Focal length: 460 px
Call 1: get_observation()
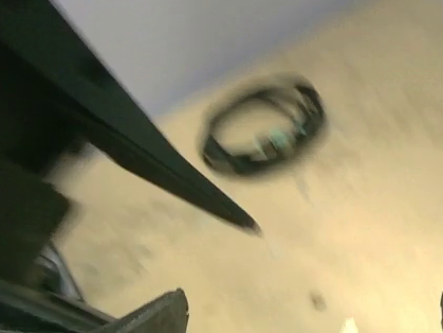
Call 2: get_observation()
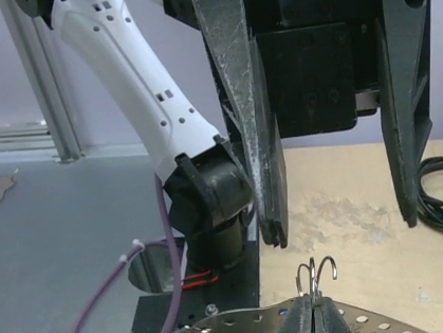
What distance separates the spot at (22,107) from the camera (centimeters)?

90.1 cm

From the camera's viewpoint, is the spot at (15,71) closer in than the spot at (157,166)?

No

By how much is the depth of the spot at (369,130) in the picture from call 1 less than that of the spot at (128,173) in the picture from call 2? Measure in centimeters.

18.5 cm

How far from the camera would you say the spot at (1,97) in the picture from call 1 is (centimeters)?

16.8 cm

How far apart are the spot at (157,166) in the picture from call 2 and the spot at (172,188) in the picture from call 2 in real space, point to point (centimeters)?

2.9 cm

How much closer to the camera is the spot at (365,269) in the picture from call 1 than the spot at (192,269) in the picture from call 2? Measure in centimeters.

11.7 cm

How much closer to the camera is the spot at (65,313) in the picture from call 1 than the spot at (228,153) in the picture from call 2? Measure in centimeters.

32.8 cm

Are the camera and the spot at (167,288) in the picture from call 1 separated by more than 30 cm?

Yes

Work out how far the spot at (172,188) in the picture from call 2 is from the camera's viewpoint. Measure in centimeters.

47.8 cm

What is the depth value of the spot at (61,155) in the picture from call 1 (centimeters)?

20.3 cm

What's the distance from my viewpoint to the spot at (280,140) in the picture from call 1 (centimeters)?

53.8 cm

